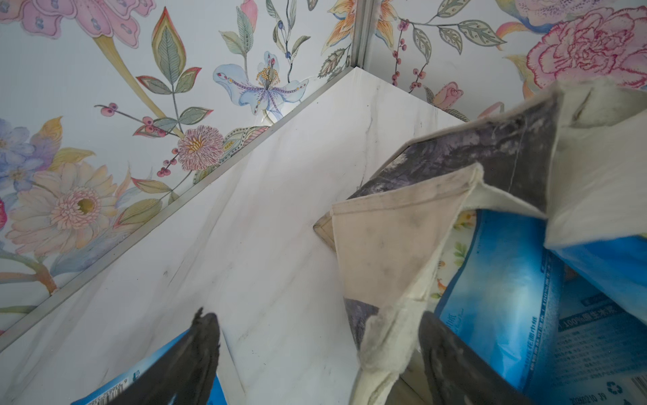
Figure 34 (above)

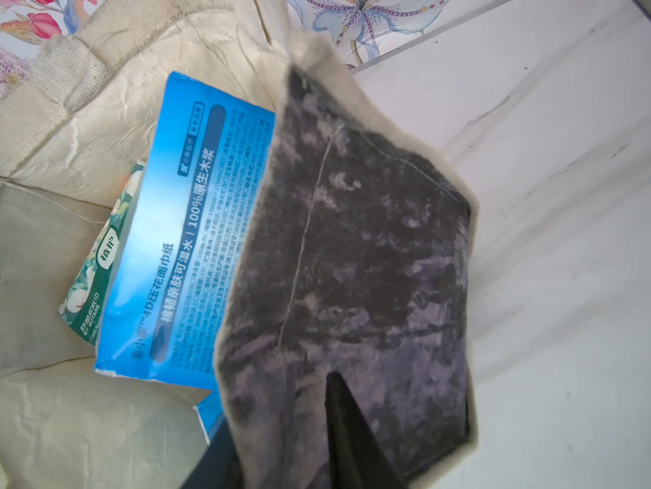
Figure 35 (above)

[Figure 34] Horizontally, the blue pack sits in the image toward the right.
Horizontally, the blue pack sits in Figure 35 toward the left.
